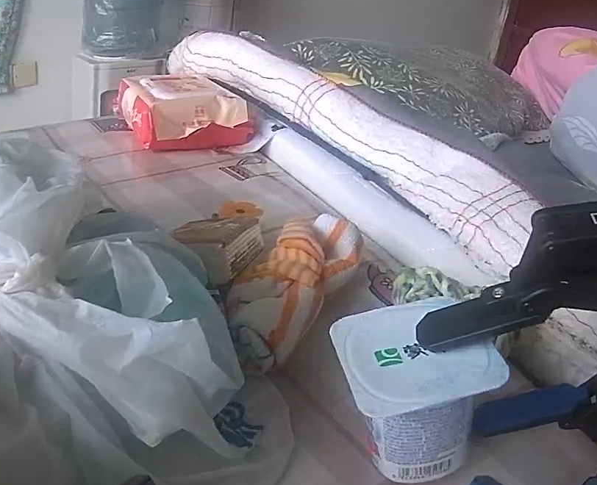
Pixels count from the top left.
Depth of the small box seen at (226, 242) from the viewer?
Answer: 31.6 cm
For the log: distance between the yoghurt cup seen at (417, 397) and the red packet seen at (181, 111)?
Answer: 43.7 cm
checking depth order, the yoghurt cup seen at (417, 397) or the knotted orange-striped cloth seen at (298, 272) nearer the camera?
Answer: the yoghurt cup
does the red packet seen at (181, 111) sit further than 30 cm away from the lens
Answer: yes
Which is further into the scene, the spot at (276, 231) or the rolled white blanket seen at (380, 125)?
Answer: the rolled white blanket seen at (380, 125)
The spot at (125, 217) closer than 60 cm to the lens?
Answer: yes
